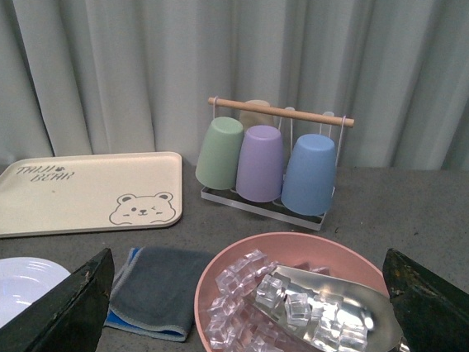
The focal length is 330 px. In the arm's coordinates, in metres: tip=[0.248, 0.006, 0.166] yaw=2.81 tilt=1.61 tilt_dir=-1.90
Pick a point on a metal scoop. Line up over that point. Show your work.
Metal scoop: at (364, 306)
Spot straight below the gripper: below the image
Gap right in the image ≈ 0.127 m
Gap up in the image ≈ 0.139 m
Image right, in the arm's axes = (cos(yaw), sin(yaw)) = (cos(2.81), sin(2.81)) = (-0.946, 0.326)
Image up, in the arm's axes = (-sin(yaw), cos(yaw)) = (-0.326, -0.946)
Move = gap right × image right + gap up × image up = 0.127 × (-0.946, 0.326) + 0.139 × (-0.326, -0.946) = (-0.165, -0.090) m
Target = tip + move = (0.248, 0.006) + (-0.165, -0.090) = (0.083, -0.084) m
Distance to move = √((-0.165)² + (-0.090)²) = 0.188 m
Lined up before moving (within 0.02 m)? 0.188 ≥ 0.02, so no
